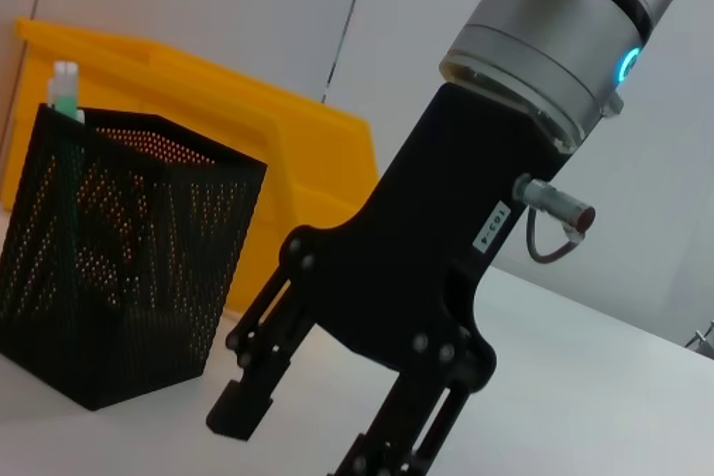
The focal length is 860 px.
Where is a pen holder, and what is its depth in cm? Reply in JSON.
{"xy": [133, 209], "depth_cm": 34.4}
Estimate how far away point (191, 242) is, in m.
0.369
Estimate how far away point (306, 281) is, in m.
0.282
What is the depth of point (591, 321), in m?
0.774
